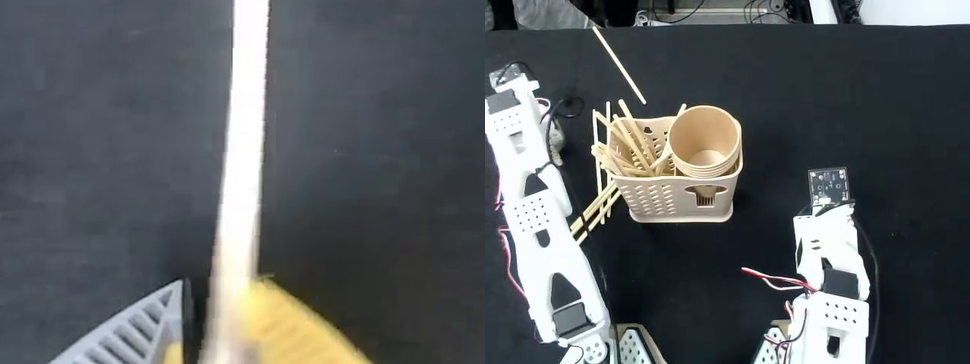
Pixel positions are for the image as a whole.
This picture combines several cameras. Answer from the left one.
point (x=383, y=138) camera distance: 5 in
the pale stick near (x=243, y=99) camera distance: 5 in
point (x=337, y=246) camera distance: 5 in
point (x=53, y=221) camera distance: 5 in
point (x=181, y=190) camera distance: 5 in
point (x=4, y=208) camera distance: 5 in
